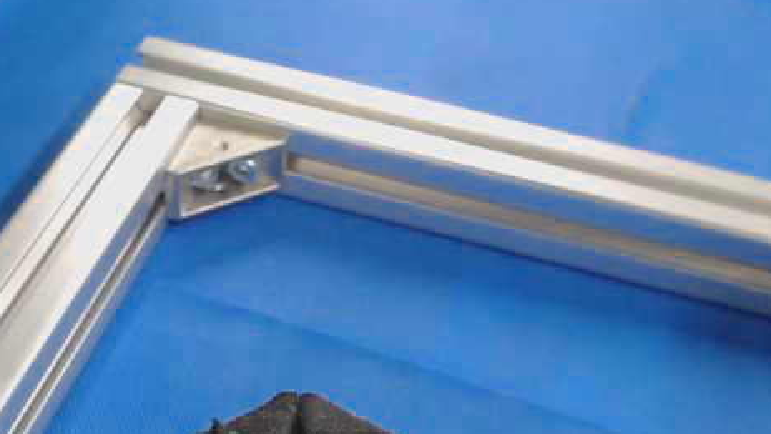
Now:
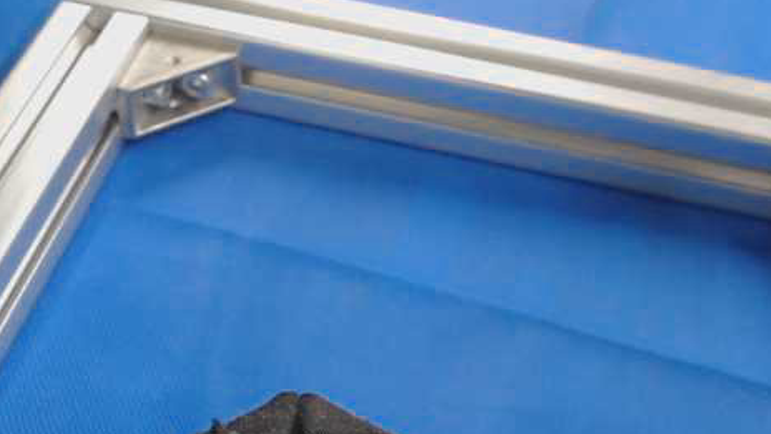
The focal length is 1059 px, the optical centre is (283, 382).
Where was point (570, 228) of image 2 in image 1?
[610, 328]
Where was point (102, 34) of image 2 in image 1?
[152, 116]
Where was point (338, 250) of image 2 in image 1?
[378, 340]
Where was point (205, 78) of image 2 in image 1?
[251, 164]
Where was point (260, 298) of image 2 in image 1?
[299, 385]
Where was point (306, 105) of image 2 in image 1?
[350, 194]
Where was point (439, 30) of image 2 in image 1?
[484, 126]
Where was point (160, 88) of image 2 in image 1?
[207, 172]
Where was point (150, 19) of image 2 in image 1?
[200, 104]
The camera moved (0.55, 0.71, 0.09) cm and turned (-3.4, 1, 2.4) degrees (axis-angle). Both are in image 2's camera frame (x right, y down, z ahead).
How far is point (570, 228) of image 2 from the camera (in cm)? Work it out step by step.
Same point in image 1: (610, 328)
Lens distortion: small
Corrected for the turn = (610, 328) rotated by (3.4, -1, -2.4) degrees = (588, 252)
Shift in y = 252 - 228 = 24 px
Pixels from centre = 252 - 382 = -130 px
Depth = (focal length * move down - pixels from centre * move ahead) / shift = (1059 * 0.71 - (-130) * 0.09) / 24 = (751.89 - (-11.7)) / 24 = 763.59 / 24 = 31.8 cm
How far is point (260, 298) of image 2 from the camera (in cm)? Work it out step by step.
Same point in image 1: (299, 385)
Lens distortion: small
Corrected for the turn = (299, 385) rotated by (3.4, -1, -2.4) degrees = (279, 322)
Shift in y = 322 - 298 = 24 px
Pixels from centre = 322 - 382 = -60 px
Depth = (focal length * move down - pixels from centre * move ahead) / shift = (1059 * 0.71 - (-60) * 0.09) / 24 = (751.89 - (-5.4)) / 24 = 757.29 / 24 = 31.6 cm
